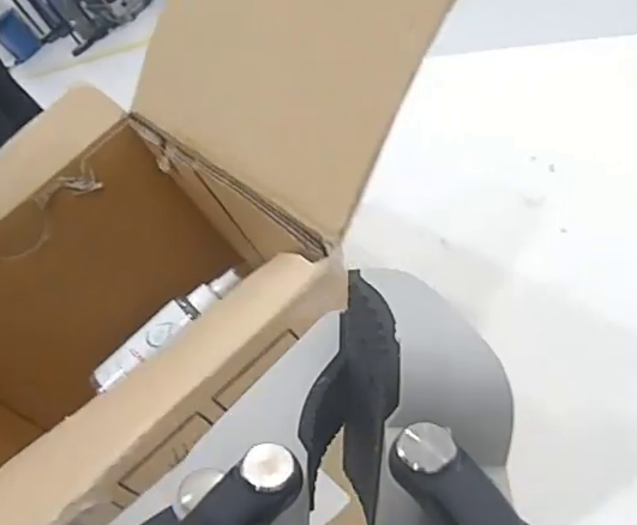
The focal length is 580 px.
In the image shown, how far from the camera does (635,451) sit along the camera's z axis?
0.241 m

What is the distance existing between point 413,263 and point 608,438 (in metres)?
0.187

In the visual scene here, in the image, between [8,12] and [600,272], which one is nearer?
[600,272]

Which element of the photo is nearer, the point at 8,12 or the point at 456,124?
the point at 456,124

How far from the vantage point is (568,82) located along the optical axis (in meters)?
0.451

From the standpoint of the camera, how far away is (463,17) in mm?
2066

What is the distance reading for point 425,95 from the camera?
0.556 meters

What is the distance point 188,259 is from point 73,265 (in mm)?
79

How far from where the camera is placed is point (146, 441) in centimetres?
17.9

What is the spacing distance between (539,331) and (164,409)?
215 mm

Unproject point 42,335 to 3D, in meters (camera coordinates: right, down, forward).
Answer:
(-0.200, 0.054, 0.421)

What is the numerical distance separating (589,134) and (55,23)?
6.632 metres

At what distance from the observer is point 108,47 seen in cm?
481.3

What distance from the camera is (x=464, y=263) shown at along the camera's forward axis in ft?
1.239

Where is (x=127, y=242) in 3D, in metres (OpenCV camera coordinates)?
(-0.138, -0.012, 0.422)

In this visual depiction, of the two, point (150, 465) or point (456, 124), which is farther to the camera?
point (456, 124)

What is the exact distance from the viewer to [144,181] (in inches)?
16.24
